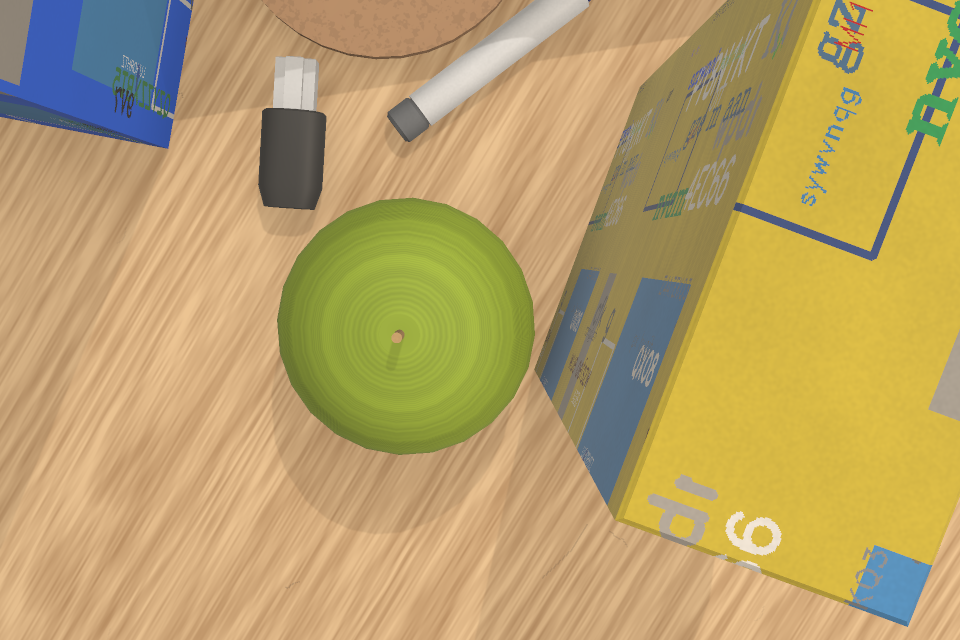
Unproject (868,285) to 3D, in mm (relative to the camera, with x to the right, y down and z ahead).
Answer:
(50, -4, 144)

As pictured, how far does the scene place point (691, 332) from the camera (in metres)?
0.144

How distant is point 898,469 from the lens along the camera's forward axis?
0.145 meters

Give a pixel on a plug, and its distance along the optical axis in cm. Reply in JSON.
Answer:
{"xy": [292, 138], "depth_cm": 31.7}

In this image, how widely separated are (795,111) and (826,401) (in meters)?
0.037

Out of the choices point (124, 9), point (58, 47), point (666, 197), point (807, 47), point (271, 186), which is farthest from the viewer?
point (271, 186)

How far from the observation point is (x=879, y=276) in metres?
0.143

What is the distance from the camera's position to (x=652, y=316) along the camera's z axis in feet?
0.566

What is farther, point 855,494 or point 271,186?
point 271,186

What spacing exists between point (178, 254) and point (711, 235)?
21.9 centimetres

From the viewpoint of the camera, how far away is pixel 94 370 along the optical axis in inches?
13.19

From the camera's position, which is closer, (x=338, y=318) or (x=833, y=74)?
(x=833, y=74)

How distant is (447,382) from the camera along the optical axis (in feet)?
0.902

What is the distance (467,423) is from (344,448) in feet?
0.212

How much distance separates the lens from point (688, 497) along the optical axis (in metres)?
0.145

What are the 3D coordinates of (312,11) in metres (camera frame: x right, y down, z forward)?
(-0.049, -0.090, 0.325)

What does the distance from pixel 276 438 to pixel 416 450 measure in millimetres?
63

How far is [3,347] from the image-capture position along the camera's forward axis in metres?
0.334
